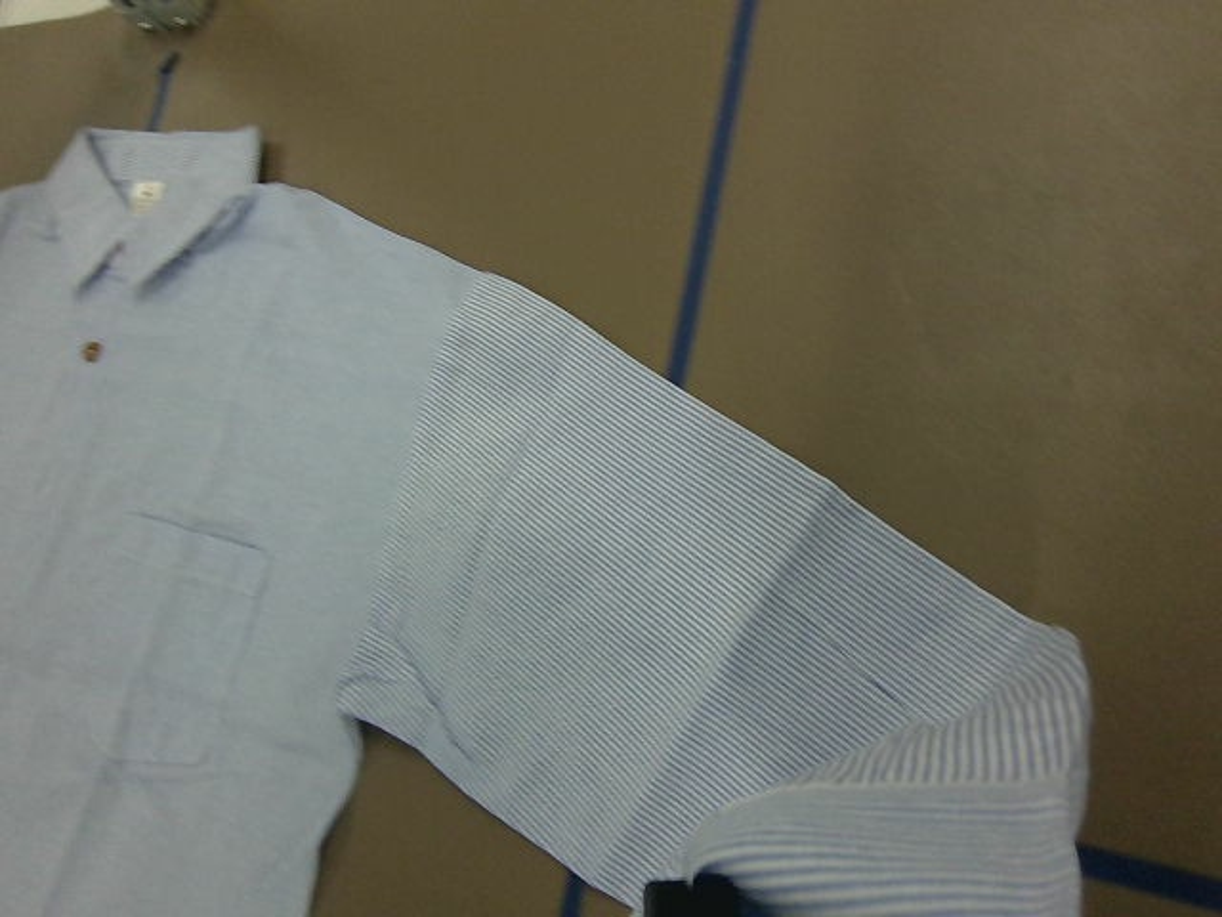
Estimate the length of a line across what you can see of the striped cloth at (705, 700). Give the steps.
Real size ≈ 18.3 cm
Opposite edges: (589, 882), (840, 491)
Size in pixels = √((840 - 589)² + (882 - 491)²) = 465 px
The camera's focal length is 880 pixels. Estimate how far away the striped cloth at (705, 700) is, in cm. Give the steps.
Distance from the camera = focal length · real size / size in pixels = 880 · 18.3 / 465 = 34.6 cm
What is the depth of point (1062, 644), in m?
0.308
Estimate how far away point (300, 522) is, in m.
0.434
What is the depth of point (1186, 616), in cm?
29.8
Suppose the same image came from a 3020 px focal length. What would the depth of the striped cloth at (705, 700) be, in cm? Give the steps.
Distance from the camera = focal length · real size / size in pixels = 3020 · 18.3 / 465 = 118.9 cm
